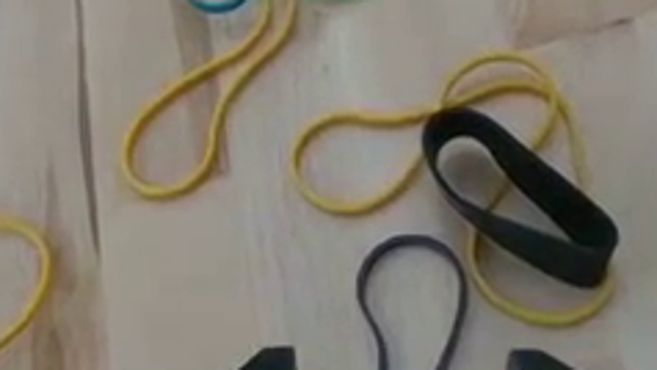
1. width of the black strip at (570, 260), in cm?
2.4 centimetres
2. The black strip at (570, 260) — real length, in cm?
6.0 centimetres
